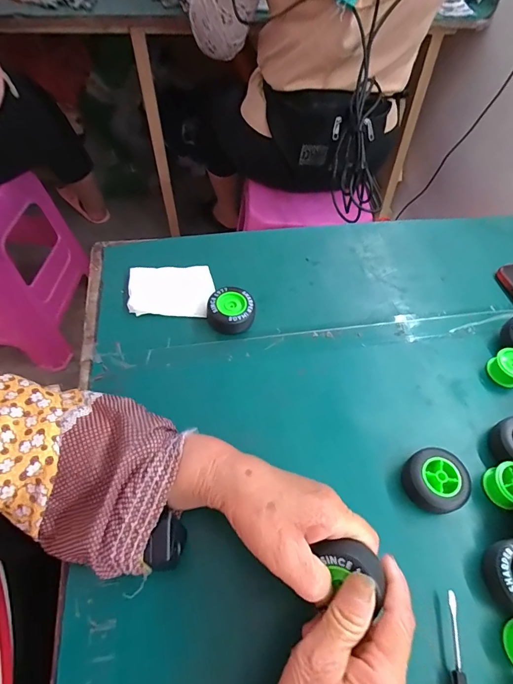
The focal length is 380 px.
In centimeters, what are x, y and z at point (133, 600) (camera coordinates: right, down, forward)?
(-8.7, 18.3, 27.2)

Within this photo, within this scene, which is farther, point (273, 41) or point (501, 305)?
point (273, 41)

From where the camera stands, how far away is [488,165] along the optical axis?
1.06 m

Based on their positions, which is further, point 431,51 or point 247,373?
point 431,51

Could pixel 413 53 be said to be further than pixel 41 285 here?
No

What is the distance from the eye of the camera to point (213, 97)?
1061 millimetres

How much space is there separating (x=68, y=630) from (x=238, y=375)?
0.23 meters

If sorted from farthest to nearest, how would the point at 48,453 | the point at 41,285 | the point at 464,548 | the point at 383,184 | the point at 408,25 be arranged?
1. the point at 383,184
2. the point at 41,285
3. the point at 408,25
4. the point at 464,548
5. the point at 48,453

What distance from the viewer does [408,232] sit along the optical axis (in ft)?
1.66

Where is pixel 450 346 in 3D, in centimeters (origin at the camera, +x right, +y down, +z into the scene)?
(20.8, 0.5, 41.2)

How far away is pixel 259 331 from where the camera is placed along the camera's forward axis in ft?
1.34

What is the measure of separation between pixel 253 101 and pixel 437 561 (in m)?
0.86

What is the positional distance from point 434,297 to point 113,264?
1.226ft

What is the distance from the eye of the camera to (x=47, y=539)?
272 millimetres

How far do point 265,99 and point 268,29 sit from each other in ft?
0.44

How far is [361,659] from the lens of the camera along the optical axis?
0.694 feet

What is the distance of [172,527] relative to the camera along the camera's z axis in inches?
10.03

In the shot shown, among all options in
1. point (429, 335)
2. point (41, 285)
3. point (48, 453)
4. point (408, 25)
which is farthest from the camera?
point (41, 285)

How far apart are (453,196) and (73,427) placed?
1.28m

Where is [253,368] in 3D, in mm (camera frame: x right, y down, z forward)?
(-3, 27, 381)

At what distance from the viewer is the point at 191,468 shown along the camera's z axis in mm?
259

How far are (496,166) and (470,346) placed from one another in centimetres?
91.4

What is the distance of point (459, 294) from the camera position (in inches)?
17.86
